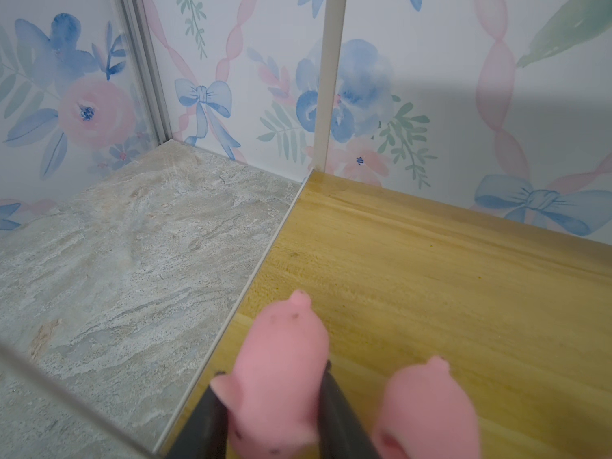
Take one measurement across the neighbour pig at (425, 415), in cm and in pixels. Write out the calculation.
Physical size ≈ 3.0 cm
Edge pixels: (379, 415), (476, 415)
Apparent size = 476 - 379 = 97 px
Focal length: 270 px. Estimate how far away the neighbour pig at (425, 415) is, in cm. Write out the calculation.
Depth = focal length * physical size / apparent size = 270 * 3.0 / 97 = 8.4 cm
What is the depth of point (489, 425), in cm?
10.7
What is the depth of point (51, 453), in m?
0.229
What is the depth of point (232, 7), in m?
0.425
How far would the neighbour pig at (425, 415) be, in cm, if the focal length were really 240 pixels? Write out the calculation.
Depth = focal length * physical size / apparent size = 240 * 3.0 / 97 = 7.4 cm
